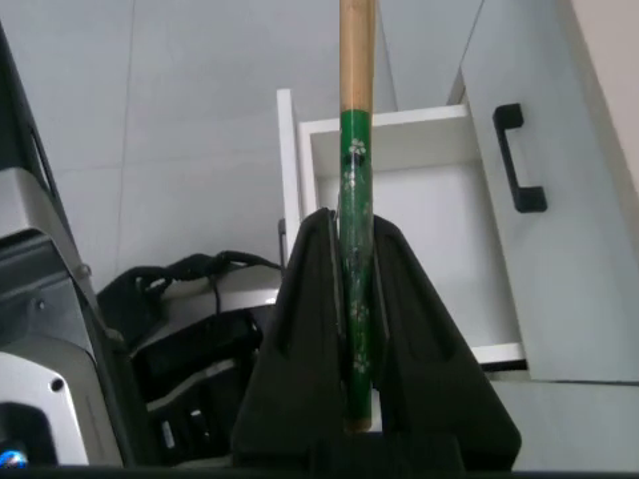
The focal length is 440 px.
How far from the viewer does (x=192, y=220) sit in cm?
118.2

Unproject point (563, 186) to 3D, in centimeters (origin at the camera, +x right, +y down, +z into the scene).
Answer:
(19.0, -4.1, 34.0)

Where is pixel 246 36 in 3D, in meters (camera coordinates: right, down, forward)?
(-0.213, -0.601, 1.289)

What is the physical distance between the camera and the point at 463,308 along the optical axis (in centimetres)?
63.2

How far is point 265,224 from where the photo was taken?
1.148m

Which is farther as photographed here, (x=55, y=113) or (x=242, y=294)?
(x=55, y=113)

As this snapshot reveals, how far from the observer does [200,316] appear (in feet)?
2.778

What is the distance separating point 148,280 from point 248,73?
0.712 meters

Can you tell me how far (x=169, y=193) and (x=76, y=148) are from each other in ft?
1.152

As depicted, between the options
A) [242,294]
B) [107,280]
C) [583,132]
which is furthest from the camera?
[107,280]

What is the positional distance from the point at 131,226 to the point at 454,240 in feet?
2.965

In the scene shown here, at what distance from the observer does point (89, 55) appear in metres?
1.361

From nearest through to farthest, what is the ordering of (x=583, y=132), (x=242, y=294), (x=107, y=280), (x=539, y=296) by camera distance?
(x=583, y=132) < (x=539, y=296) < (x=242, y=294) < (x=107, y=280)

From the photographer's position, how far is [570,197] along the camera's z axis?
33.2 cm

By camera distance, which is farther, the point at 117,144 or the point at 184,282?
the point at 117,144

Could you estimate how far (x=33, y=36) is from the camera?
1409 mm

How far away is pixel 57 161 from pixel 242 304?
0.851 m

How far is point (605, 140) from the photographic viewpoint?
264 millimetres

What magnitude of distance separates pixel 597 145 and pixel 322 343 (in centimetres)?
28.4

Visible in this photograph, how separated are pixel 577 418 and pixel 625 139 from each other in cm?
23.6

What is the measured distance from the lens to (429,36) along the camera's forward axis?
67.9cm

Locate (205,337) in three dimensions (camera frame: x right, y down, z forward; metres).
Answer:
(-0.219, 0.189, 0.848)

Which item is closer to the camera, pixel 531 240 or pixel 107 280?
pixel 531 240
